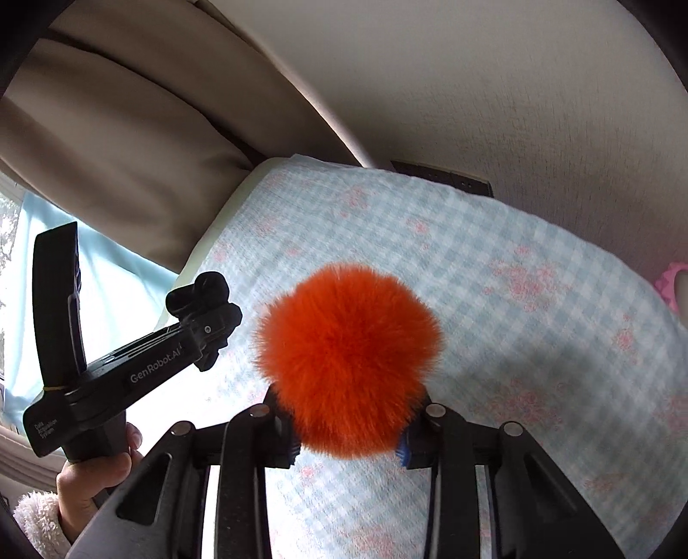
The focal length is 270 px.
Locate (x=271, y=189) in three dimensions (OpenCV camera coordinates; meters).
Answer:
(-0.123, -0.178, 0.406)

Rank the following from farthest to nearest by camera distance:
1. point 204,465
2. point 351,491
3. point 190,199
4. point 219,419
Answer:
point 190,199
point 219,419
point 351,491
point 204,465

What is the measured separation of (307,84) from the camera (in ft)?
1.409

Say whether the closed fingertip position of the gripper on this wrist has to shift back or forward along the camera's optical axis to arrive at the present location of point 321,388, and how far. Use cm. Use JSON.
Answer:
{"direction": "back", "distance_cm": 5.6}

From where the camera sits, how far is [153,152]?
37.9 centimetres

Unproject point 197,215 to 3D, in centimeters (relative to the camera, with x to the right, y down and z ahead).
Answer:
(-36.1, -19.5, 55.0)

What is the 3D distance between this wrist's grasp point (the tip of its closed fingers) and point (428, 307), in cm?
10.4

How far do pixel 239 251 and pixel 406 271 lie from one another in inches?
11.21

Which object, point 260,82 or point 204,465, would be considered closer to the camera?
point 204,465

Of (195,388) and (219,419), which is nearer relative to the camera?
(219,419)

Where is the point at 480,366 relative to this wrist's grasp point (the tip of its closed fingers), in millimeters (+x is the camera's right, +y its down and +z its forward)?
(96, 14, 36)

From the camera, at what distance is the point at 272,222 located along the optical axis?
369 mm

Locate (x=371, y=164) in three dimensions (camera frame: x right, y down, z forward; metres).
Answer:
(0.070, -0.350, 0.645)

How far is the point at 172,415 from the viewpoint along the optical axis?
381 millimetres

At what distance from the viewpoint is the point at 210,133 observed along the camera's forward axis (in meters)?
0.441

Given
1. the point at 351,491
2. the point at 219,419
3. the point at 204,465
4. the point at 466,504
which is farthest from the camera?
the point at 219,419

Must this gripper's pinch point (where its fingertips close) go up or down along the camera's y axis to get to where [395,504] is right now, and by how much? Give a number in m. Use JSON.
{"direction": "down", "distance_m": 0.130}

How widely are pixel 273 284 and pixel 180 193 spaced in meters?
0.397

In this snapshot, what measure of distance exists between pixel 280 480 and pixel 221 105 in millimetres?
672

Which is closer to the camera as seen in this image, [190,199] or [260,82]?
[260,82]

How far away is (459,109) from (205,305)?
40.4cm

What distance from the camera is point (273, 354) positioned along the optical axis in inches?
3.32

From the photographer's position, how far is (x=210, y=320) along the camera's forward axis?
161mm

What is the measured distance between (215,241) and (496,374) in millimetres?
489

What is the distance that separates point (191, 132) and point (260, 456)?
0.605 metres

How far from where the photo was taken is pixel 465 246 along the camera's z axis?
0.197 m

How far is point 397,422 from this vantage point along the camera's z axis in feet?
0.229
